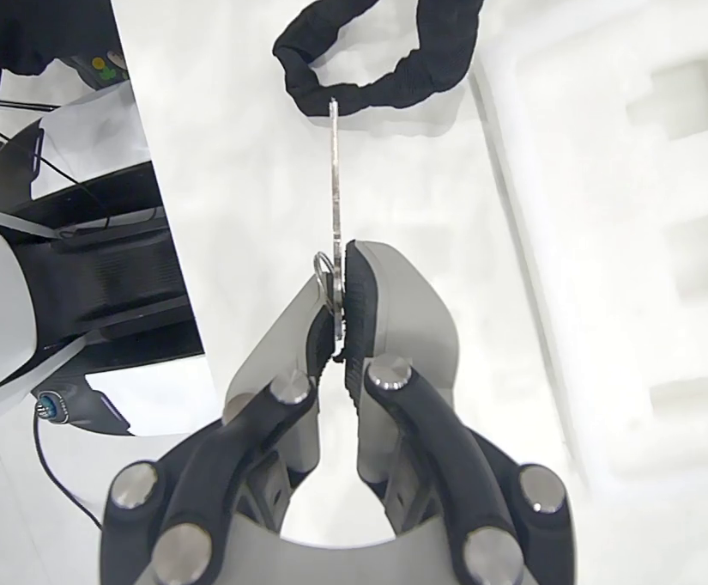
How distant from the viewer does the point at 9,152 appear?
672mm

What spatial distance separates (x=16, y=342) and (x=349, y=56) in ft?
1.334

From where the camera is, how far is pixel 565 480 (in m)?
0.311

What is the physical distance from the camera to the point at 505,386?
30.7 centimetres

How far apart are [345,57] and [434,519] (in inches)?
11.83

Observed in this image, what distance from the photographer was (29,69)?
1.627 ft

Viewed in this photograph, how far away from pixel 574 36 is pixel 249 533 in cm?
27.4

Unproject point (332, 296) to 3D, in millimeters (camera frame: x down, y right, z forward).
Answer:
(1, -7, 108)

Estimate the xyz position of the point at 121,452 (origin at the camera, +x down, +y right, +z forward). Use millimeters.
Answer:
(454, -666, 1164)

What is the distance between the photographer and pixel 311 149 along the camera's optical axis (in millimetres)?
307

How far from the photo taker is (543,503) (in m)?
0.068

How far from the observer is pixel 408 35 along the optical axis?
271 millimetres

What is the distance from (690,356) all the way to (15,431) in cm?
162.5

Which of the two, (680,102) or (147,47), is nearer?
(680,102)

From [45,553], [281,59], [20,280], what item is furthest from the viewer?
[45,553]

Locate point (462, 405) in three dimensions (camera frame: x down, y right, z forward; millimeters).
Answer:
(87, 82, 319)

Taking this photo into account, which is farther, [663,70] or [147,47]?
[147,47]

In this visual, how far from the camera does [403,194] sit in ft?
0.972

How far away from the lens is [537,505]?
0.224 ft

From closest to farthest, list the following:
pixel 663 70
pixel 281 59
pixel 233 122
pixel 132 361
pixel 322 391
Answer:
pixel 663 70 → pixel 281 59 → pixel 233 122 → pixel 322 391 → pixel 132 361

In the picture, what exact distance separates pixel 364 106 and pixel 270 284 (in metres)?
0.157

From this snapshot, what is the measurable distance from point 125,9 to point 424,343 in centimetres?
39.8

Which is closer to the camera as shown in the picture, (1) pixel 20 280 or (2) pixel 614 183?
(2) pixel 614 183
